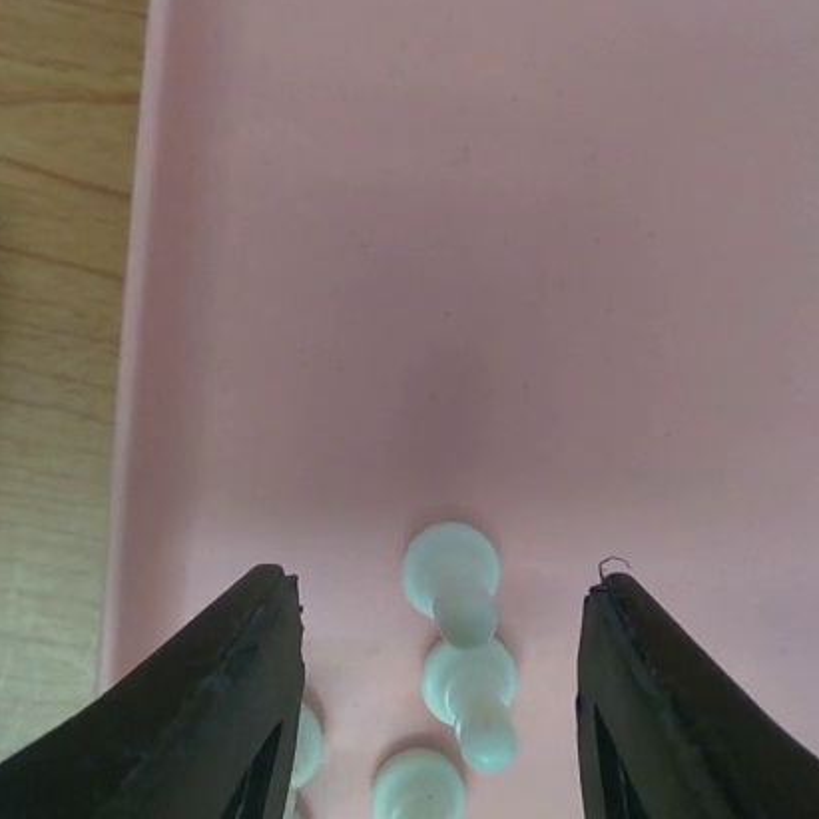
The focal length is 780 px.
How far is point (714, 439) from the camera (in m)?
0.132
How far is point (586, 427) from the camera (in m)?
0.129
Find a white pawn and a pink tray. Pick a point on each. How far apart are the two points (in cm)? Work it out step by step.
White pawn: pixel (451, 558), depth ≈ 12.4 cm
Pink tray: pixel (596, 212), depth ≈ 12.6 cm
Difference across the image ≈ 6.0 cm
Depth difference = 12.6 − 12.4 = 0.2 cm
Distance = √(difference across the image² + depth difference²) = √(6.0² + 0.2²) = 6.0 cm
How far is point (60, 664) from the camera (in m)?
0.125
